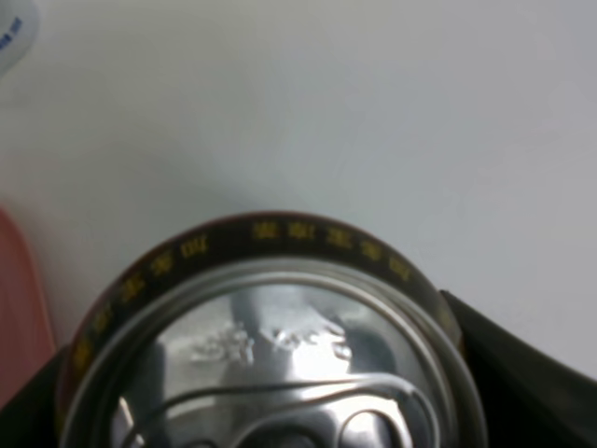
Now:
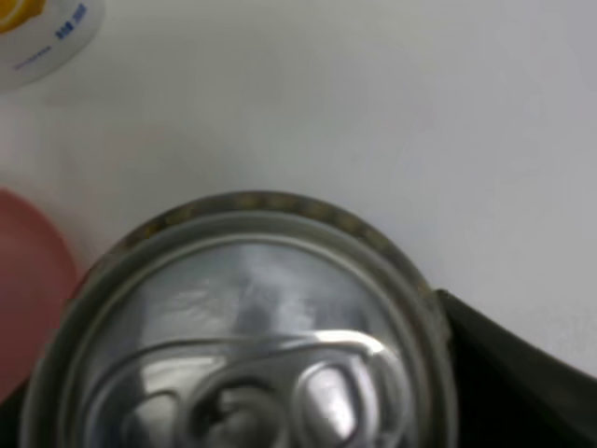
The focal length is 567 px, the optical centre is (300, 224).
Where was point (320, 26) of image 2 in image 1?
[246, 34]
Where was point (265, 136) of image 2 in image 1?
[204, 133]
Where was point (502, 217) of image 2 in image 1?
[407, 190]
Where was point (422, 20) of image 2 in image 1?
[333, 25]
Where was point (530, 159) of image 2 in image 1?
[428, 140]
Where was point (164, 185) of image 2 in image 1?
[117, 180]
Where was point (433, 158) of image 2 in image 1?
[348, 144]
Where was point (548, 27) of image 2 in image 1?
[439, 27]
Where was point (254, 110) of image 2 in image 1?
[193, 110]
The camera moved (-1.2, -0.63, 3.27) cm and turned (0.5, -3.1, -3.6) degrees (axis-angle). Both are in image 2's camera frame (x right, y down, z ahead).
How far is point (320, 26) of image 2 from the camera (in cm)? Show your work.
Match in image 1: (246, 34)
Lens distortion: small
With the camera's turn undone = (246, 34) rotated by (-0.5, 3.1, 3.6) degrees = (289, 38)
Disparity in x = 289 - 320 = -31 px
Pixels from centre = 289 - 300 = -11 px
Depth = (focal length × move right - pixels from centre × move ahead) / disparity = (567 × (-1.2) - (-11) × 3.27) / (-31) = (-680.4 - (-35.97)) / (-31) = -644.43 / (-31) = 20.8 cm
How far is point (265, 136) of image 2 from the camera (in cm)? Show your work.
Match in image 1: (204, 133)
Lens distortion: small
With the camera's turn undone = (204, 133) rotated by (-0.5, 3.1, 3.6) degrees = (241, 134)
Disparity in x = 241 - 265 = -24 px
Pixels from centre = 241 - 300 = -59 px
Depth = (focal length × move right - pixels from centre × move ahead) / disparity = (567 × (-1.2) - (-59) × 3.27) / (-24) = (-680.4 - (-192.93)) / (-24) = -487.47 / (-24) = 20.3 cm
